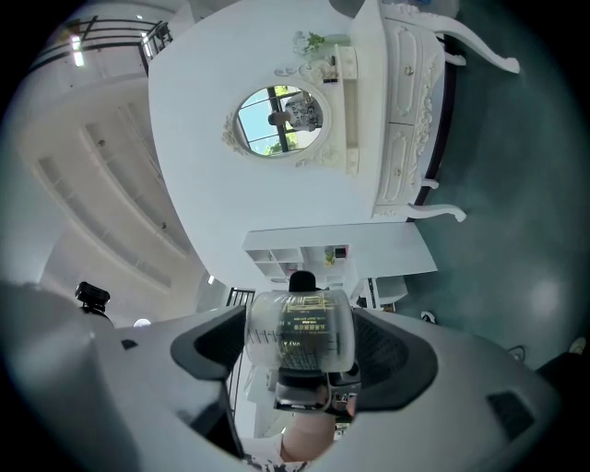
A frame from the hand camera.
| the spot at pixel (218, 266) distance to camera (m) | 2.4 |
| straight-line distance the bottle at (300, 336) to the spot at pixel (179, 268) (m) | 5.4 |
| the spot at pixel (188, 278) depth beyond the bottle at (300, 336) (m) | 3.9 |
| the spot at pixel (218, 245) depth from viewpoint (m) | 1.9 |
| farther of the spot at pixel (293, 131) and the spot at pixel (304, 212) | spot at pixel (304, 212) |
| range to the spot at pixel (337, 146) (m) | 0.8 |
